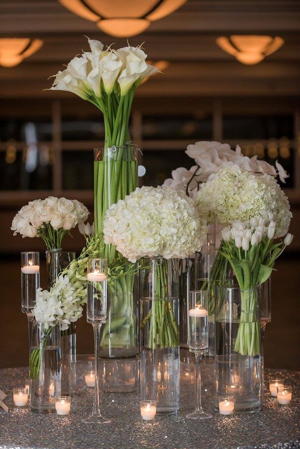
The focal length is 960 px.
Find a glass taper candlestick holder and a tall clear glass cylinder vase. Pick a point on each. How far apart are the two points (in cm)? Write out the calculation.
Glass taper candlestick holder: at (97, 322), depth ≈ 274.9 cm
Tall clear glass cylinder vase: at (122, 288), depth ≈ 304.6 cm
Offset in the image plane ≈ 10.2 cm
Depth offset = 304.6 - 274.9 = 29.7 cm
Distance = sqrt(offset in the image plane^2 + depth offset^2) = sqrt(10.2^2 + 29.7^2) = 31.4 cm
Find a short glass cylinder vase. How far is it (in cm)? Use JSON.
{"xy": [160, 334], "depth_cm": 280.7}
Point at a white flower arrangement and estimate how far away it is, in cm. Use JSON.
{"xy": [251, 271], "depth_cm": 281.4}
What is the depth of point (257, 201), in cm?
285.7
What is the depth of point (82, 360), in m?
3.356
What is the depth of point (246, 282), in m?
2.811
